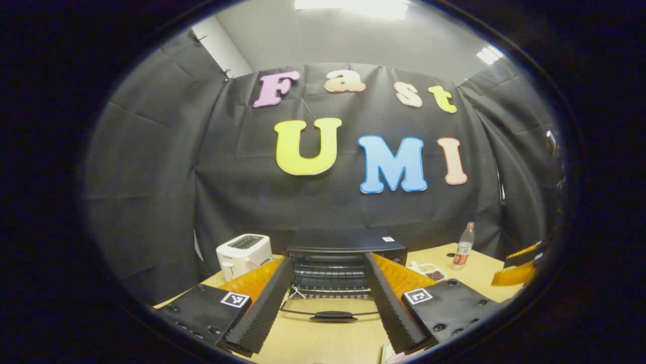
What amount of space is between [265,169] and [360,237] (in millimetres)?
575

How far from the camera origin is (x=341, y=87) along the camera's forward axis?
84.3 cm

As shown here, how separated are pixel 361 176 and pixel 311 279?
1.829 ft

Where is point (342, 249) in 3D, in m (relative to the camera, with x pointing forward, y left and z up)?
(0.411, -0.052, -0.201)

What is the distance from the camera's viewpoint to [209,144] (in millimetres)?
783

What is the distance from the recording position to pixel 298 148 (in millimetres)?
781

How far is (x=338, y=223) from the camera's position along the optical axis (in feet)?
2.468

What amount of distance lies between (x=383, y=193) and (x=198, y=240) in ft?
3.649

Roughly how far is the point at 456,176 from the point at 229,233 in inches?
54.17

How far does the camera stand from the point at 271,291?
8.2 centimetres

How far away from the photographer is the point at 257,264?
1.447ft

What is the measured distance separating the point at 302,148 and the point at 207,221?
714 mm

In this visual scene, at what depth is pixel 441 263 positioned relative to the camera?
500 millimetres

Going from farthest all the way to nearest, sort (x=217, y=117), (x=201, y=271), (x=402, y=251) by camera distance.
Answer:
(x=217, y=117) → (x=201, y=271) → (x=402, y=251)

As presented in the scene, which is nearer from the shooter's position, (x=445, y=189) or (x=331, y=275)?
(x=331, y=275)

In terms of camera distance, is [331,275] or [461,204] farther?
[461,204]

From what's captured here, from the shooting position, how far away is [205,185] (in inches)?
29.67

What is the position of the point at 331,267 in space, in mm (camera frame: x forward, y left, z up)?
(540, -30, -352)

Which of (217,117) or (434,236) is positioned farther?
(217,117)

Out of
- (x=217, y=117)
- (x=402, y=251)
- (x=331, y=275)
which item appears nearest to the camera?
(x=402, y=251)

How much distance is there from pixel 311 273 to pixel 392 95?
114.1 centimetres

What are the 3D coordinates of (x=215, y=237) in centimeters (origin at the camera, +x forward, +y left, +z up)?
(73.2, 62.3, -34.0)

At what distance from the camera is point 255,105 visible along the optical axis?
86.7 cm
